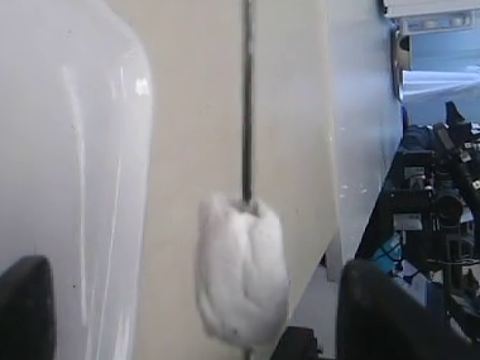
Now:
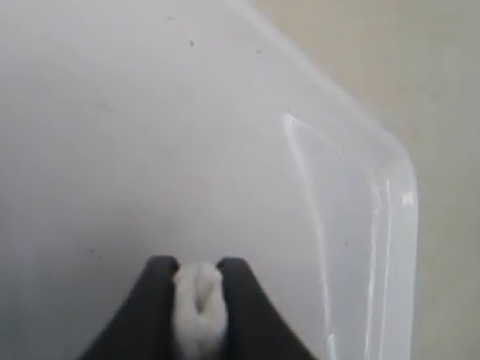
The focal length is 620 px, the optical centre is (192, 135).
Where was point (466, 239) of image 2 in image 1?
[210, 141]
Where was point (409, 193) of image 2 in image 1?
[143, 81]
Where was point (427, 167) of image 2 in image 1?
[169, 67]
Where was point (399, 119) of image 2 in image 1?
[138, 13]
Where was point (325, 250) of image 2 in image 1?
[45, 126]
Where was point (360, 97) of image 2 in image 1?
out of view
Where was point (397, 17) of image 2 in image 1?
out of view
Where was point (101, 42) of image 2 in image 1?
out of view
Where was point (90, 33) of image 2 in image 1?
out of view
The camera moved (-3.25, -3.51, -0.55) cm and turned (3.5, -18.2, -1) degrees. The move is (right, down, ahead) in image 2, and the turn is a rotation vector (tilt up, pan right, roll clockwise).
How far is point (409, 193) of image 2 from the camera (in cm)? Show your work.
In image 1: (143, 81)
Lens distortion: small
Corrected for the turn = (143, 81) rotated by (-3.5, 18.2, 1) degrees = (343, 119)
Disparity in y = 119 - 193 = -74 px
Pixels from centre = 119 - 135 = -16 px
Depth = (focal length * move down - pixels from centre * move ahead) / disparity = (620 * (-3.51) - (-16) * (-0.55)) / (-74) = (-2176.2 - 8.8) / (-74) = -2185 / (-74) = 29.5 cm
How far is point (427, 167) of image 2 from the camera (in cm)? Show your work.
In image 1: (169, 67)
Lens distortion: small
Corrected for the turn = (169, 67) rotated by (-3.5, 18.2, 1) degrees = (371, 105)
Disparity in y = 105 - 167 = -62 px
Pixels from centre = 105 - 135 = -30 px
Depth = (focal length * move down - pixels from centre * move ahead) / disparity = (620 * (-3.51) - (-30) * (-0.55)) / (-62) = (-2176.2 - 16.5) / (-62) = -2192.7 / (-62) = 35.4 cm
